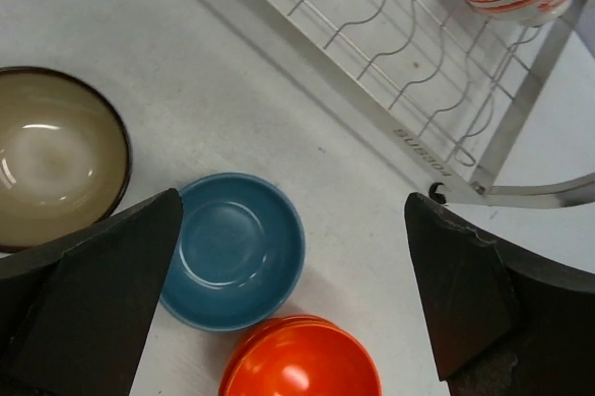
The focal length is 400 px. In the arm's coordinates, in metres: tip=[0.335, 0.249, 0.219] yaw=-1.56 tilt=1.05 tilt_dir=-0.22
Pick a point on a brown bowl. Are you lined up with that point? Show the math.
Brown bowl: at (57, 142)
Going straight down, the gripper lands at: (214, 203)
Error right in the picture ≈ -0.115 m
Error up in the picture ≈ 0.043 m
Picture right, in the arm's axes = (cos(yaw), sin(yaw)) = (cos(-1.56), sin(-1.56)) = (0.011, -1.000)
Picture up, in the arm's axes = (-sin(yaw), cos(yaw)) = (1.000, 0.011)
Move = error right * picture right + error up * picture up = -0.115 * (0.011, -1.000) + 0.043 * (1.000, 0.011) = (0.042, 0.115) m
New position = tip + move = (0.335, 0.249) + (0.042, 0.115) = (0.377, 0.364) m
Distance to move = sqrt(0.042^2 + 0.115^2) = 0.122 m
Lined up (within 0.02 m)? 0.122 >= 0.02, so no
